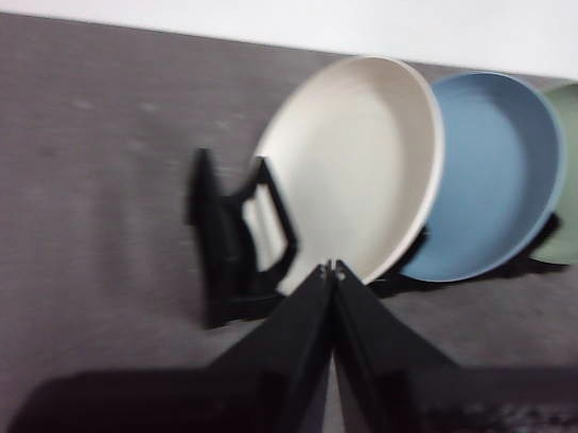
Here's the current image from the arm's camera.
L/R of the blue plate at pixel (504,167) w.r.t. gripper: right
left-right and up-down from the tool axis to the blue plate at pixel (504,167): right 6.0 in, then down 2.7 in
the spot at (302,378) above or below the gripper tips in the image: below
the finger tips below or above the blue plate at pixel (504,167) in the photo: below
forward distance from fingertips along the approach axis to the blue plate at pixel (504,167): 11.4 in
